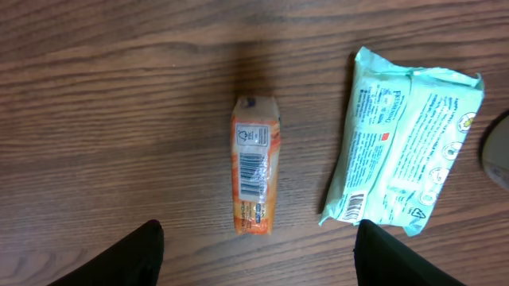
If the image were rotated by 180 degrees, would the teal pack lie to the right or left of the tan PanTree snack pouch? left
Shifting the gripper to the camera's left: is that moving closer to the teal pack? no
